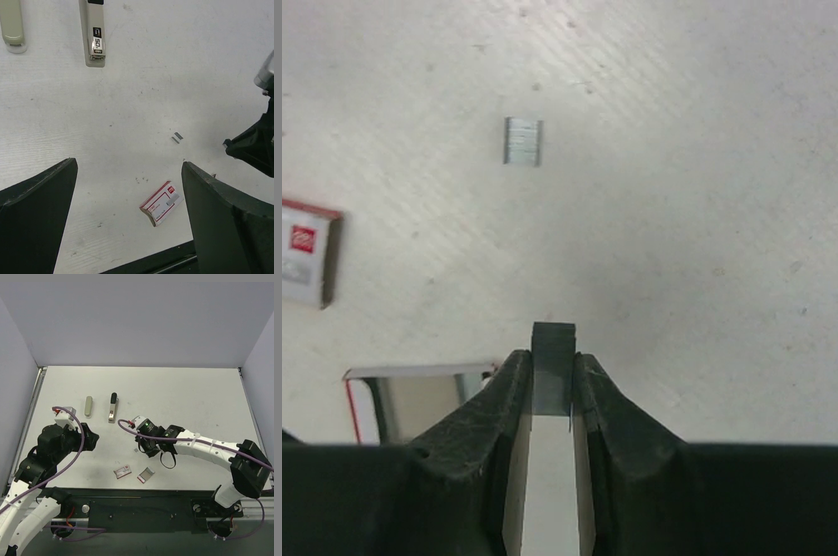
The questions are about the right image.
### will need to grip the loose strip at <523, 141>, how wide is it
0.014 m.

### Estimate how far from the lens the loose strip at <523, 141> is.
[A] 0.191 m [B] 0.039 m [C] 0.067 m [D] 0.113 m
A

